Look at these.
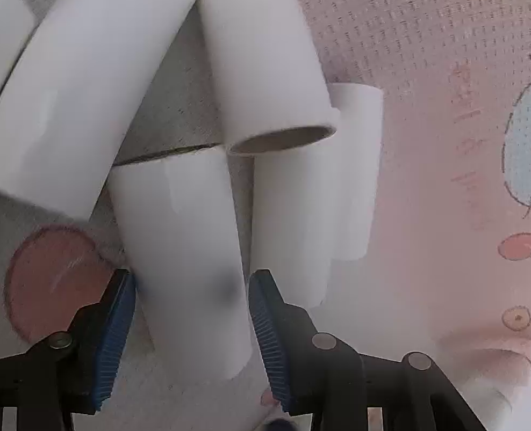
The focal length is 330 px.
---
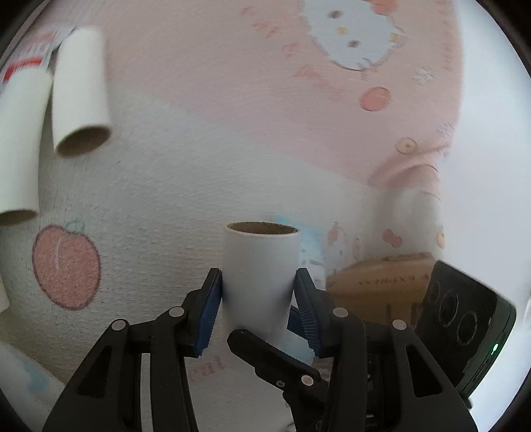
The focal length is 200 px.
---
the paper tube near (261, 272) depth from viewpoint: 96 mm
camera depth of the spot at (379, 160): 450 mm
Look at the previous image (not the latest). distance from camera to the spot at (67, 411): 53 mm
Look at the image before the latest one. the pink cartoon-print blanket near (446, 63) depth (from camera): 179 mm
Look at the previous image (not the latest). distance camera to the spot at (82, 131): 76 mm
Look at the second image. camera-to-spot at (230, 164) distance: 206 mm
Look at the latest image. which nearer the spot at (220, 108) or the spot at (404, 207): the spot at (220, 108)
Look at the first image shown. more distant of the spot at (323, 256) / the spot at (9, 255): the spot at (323, 256)
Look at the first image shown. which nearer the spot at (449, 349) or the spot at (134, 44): the spot at (134, 44)
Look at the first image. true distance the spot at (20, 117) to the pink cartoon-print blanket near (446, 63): 230 mm
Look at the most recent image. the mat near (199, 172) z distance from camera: 177 mm
